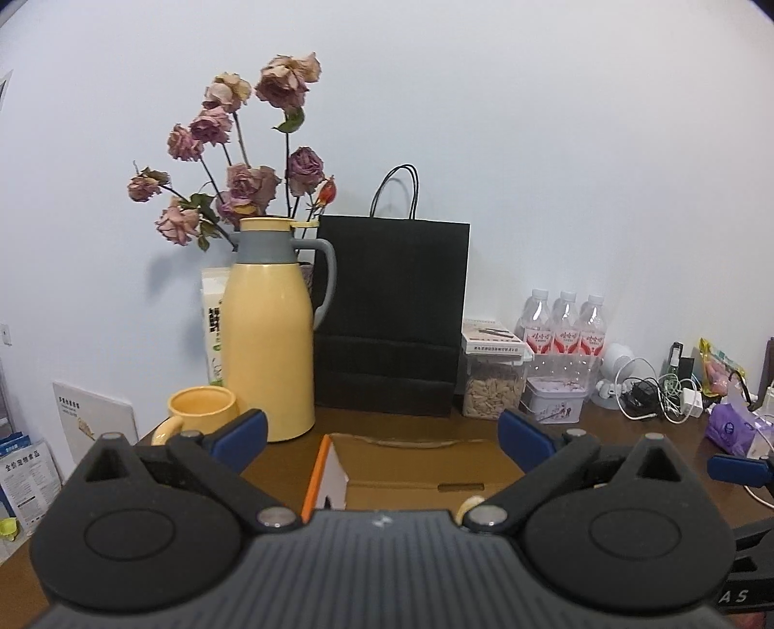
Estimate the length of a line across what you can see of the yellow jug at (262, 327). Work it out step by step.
True size: about 13.0 cm
Edge pixels: (220, 321), (312, 335)
Size in the image = sqrt((312 - 220)^2 + (335 - 321)^2) = 93 px
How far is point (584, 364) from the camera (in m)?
0.639
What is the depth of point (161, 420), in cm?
79.9
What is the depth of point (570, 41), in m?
0.541
